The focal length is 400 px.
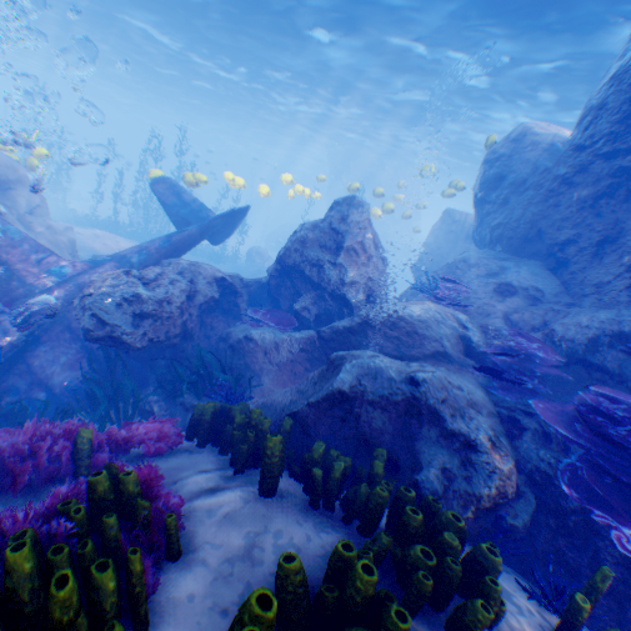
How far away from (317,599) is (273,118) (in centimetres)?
3903

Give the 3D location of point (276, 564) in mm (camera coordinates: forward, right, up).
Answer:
(3253, -311, -1919)

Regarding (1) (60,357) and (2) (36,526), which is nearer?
(2) (36,526)

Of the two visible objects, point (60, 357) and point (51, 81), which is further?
point (51, 81)

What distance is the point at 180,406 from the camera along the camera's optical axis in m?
7.49

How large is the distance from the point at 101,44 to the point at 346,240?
98.1ft

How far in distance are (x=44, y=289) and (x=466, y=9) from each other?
15.8 metres

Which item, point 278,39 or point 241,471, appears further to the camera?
point 278,39

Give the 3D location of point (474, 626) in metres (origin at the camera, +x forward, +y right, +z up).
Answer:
(2.94, 1.07, -2.11)

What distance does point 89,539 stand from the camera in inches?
96.5

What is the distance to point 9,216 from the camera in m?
9.64

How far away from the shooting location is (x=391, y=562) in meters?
3.56

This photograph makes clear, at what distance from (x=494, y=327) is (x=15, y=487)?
8193 mm

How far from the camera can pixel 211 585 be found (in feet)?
9.77

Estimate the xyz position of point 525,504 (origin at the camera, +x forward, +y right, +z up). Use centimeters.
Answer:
(504, 248, -221)

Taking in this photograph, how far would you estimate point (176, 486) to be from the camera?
13.3 ft

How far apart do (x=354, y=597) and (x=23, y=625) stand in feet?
5.94

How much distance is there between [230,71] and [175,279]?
950 inches

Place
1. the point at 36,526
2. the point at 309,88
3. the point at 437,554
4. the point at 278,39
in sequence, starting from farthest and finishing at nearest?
the point at 309,88 > the point at 278,39 > the point at 437,554 > the point at 36,526

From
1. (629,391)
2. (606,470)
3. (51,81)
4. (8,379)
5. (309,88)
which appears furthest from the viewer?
(51,81)

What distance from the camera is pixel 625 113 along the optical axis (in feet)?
25.0

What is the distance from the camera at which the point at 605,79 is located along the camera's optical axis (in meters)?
8.14

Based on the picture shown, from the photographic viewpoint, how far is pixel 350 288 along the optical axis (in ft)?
29.4
